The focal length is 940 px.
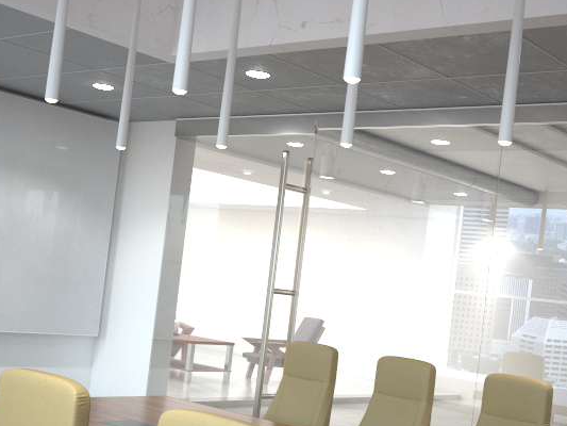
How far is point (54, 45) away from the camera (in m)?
5.09

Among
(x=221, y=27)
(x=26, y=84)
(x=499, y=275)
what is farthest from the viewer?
(x=26, y=84)

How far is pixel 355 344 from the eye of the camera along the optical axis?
862 cm

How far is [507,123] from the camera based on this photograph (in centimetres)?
479

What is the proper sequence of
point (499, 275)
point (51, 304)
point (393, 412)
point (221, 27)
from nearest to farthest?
1. point (393, 412)
2. point (221, 27)
3. point (499, 275)
4. point (51, 304)

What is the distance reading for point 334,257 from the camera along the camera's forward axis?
8915 millimetres

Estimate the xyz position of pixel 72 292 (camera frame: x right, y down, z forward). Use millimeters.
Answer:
(-2358, 888, 10514)

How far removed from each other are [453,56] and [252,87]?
2.32 metres

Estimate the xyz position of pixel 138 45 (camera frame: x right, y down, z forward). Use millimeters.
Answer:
(-1108, -1279, 7286)

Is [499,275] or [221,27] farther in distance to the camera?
[499,275]

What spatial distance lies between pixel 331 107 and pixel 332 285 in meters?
1.68

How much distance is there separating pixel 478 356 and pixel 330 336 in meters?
1.55

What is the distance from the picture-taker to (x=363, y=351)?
856 cm

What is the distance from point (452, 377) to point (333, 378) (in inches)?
68.0

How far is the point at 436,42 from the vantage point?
630cm

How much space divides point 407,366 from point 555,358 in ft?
5.90

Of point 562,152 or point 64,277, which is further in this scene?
point 64,277

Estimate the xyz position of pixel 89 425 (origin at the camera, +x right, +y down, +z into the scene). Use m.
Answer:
(-1.07, 1.18, 5.17)

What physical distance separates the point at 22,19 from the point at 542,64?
12.2 ft

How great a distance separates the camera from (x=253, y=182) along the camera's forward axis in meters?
9.71

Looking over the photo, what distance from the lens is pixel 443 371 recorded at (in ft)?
26.3

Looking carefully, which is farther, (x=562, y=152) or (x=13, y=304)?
(x=13, y=304)

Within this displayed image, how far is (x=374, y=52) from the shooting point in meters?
6.76
